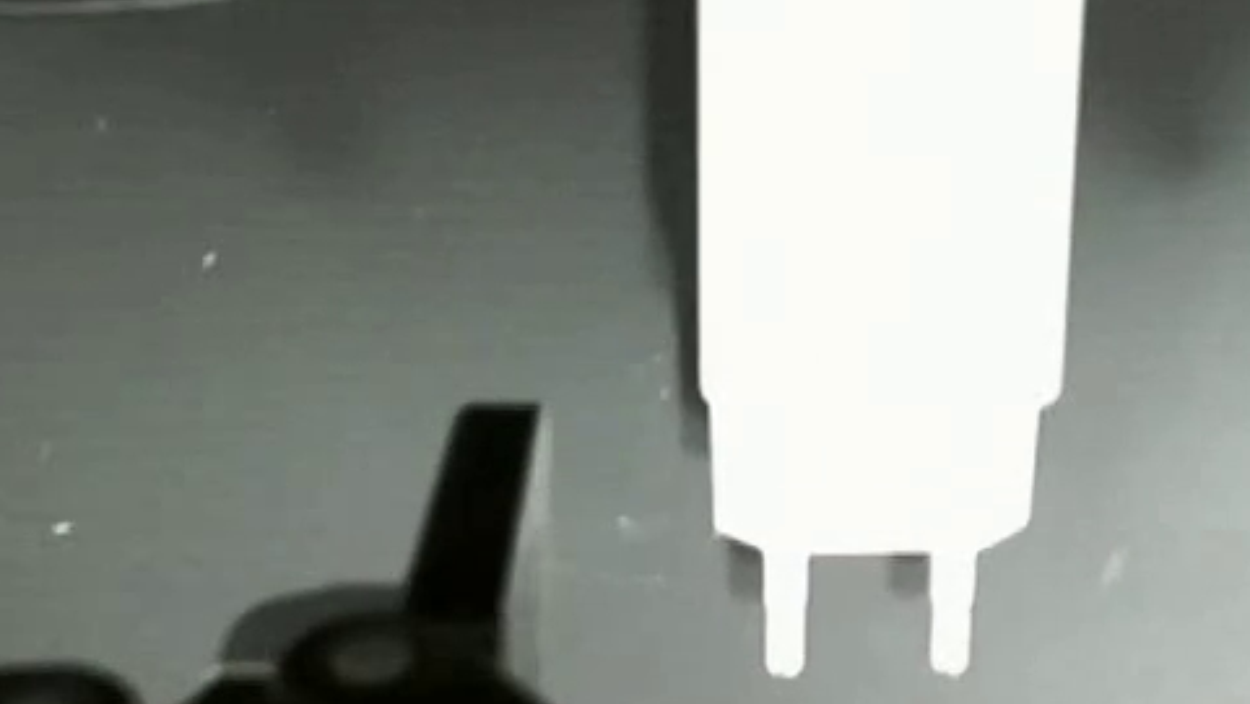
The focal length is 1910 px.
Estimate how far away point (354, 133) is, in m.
0.212
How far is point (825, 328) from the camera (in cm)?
19.9
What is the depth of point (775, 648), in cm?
21.8
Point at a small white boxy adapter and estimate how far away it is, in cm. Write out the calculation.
Location: (892, 35)
Endpoints: (697, 297), (1066, 297)
Apparent size = 1066 − 697 = 369 px
Physical size ≈ 3.8 cm
Distance = focal length × physical size / apparent size = 1910 × 3.8 / 369 = 19.7 cm
